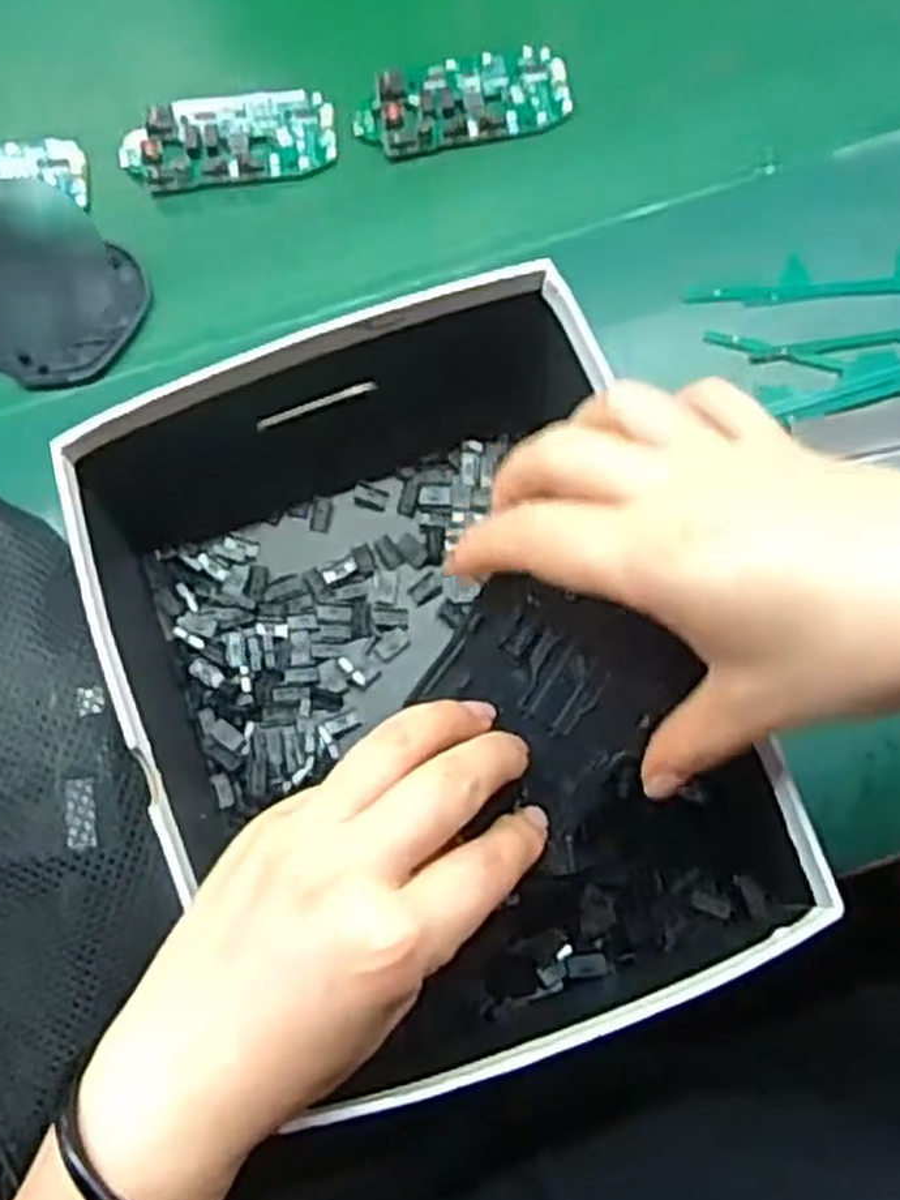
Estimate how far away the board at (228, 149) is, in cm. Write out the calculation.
Edges: (118, 153), (336, 130)
Actual span ≈ 10.2 cm
Apparent span = √((336 - 118)² + (153 - 130)²) = 219 px
Focal length ≈ 1020 px
Depth = focal length × actual span / apparent span = 1020 × 10.2 / 219 = 47.5 cm
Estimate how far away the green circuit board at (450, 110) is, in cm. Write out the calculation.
Edges: (352, 124), (571, 81)
Actual span ≈ 10.4 cm
Apparent span = √((571 - 352)² + (124 - 81)²) = 223 px
Depth = focal length × actual span / apparent span = 1020 × 10.4 / 223 = 47.6 cm
